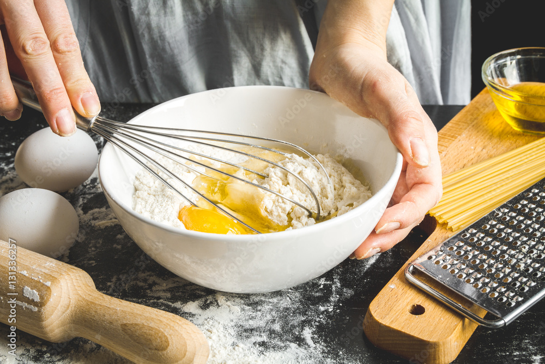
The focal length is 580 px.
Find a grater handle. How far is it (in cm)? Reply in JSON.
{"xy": [450, 302], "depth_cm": 32.7}
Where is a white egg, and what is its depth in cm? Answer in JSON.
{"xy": [55, 160], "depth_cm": 42.9}
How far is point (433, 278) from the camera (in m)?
0.341
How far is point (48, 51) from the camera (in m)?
0.336
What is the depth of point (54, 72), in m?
0.337
